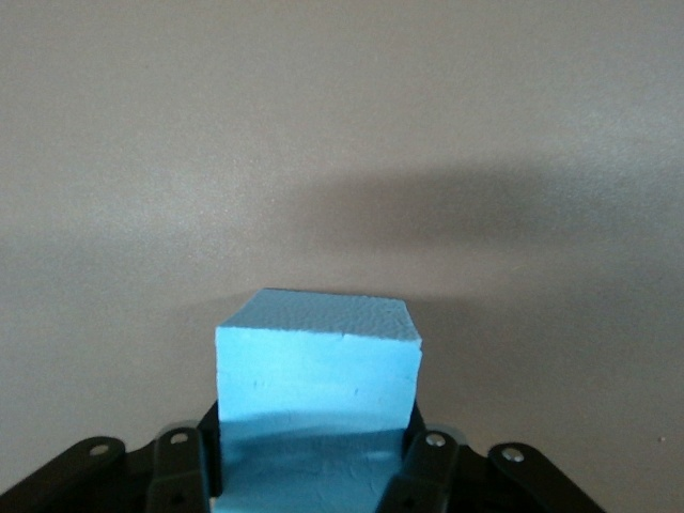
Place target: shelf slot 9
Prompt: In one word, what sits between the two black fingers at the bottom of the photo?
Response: Block

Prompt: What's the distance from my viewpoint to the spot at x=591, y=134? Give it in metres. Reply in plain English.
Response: Close to 0.157 m.

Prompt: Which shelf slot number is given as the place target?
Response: The place target is shelf slot 9.

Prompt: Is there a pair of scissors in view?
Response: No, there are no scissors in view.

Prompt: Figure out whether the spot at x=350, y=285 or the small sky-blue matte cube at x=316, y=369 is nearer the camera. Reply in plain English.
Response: The small sky-blue matte cube at x=316, y=369, by the look of it.

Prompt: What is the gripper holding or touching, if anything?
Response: The gripper is holding a light blue block.

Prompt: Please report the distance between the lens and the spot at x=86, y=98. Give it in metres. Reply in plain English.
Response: Somewhere near 0.163 m.

